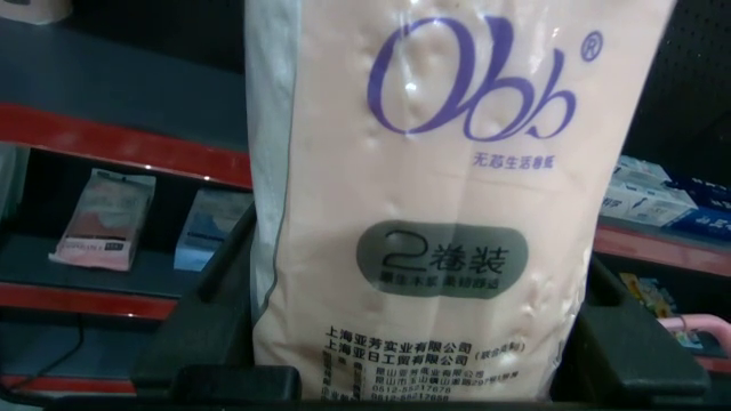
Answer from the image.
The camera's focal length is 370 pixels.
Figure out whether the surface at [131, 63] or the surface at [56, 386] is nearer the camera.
Between the surface at [56, 386] and the surface at [131, 63], the one closer to the camera is the surface at [131, 63].

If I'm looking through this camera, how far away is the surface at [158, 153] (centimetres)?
Along the camera's viewing axis, the surface at [158, 153] is 36.5 centimeters out.

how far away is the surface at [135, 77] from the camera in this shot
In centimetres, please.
From the viewpoint of this photo, the surface at [135, 77] is 41.3 centimeters away.

